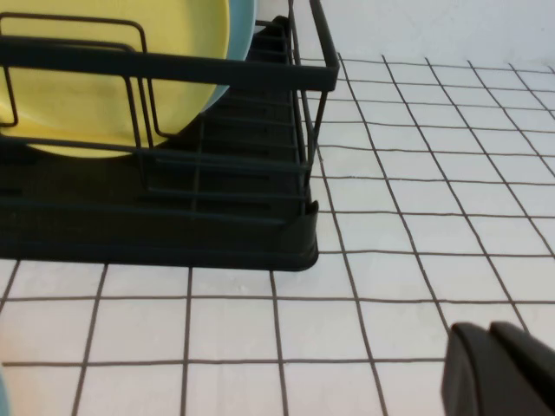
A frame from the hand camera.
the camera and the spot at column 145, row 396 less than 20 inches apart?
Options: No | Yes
Yes
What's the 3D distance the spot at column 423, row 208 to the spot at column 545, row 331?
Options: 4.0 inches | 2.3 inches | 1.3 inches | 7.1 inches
4.0 inches
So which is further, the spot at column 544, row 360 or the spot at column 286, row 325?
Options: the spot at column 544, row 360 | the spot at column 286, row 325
the spot at column 286, row 325
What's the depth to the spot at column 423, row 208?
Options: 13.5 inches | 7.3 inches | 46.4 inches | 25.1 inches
13.5 inches
